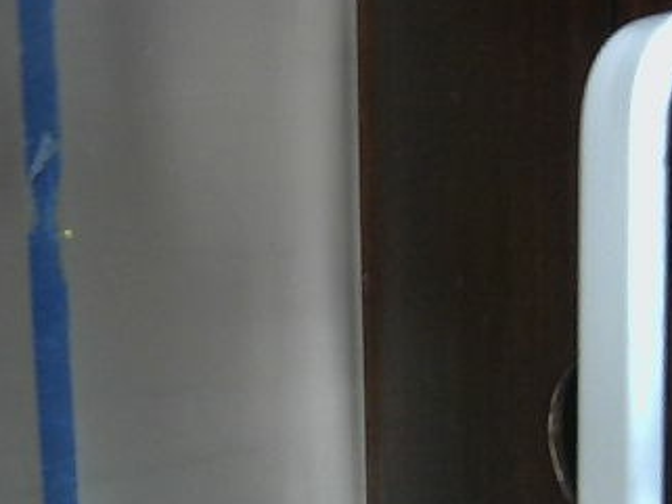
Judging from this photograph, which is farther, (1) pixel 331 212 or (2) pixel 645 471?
(1) pixel 331 212

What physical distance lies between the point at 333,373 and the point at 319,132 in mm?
78

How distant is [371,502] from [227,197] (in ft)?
0.366

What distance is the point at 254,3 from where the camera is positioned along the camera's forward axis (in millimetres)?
298

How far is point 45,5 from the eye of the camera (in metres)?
0.269

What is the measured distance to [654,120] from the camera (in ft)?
0.543

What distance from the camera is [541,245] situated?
23.7 centimetres

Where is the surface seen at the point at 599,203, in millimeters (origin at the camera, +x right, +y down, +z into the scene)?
(45, -8, 169)

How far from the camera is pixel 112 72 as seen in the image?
0.279 meters

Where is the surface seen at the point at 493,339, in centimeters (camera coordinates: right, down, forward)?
(4.1, 2.3, 25.6)

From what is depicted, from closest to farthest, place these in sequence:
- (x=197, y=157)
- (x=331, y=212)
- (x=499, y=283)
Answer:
(x=499, y=283) < (x=197, y=157) < (x=331, y=212)

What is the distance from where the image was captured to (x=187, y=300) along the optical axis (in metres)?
0.291

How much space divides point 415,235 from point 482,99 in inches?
1.96

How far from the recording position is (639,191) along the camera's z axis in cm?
16.4

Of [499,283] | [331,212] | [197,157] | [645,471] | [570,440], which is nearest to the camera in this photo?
[645,471]

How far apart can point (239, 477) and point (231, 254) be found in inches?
2.76

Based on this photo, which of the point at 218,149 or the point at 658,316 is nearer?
the point at 658,316

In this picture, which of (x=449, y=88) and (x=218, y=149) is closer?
(x=449, y=88)

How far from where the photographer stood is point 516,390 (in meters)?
0.247

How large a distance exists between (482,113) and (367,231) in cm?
7.1

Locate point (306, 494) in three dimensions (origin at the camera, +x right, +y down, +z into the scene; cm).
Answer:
(-0.9, 7.8, 31.1)

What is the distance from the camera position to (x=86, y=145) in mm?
276

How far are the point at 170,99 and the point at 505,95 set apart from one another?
0.100 metres
